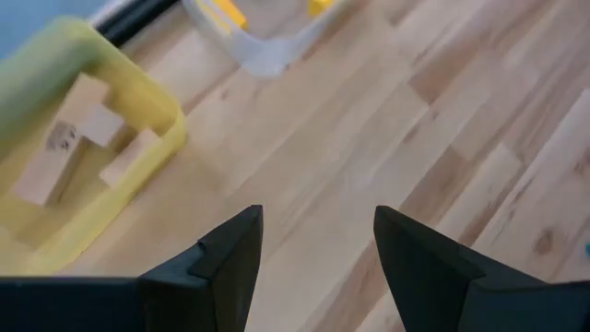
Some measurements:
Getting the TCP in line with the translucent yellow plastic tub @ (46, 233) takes 233 millimeters left and 88 millimeters down.
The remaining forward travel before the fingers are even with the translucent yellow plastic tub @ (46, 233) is 130 millimeters.
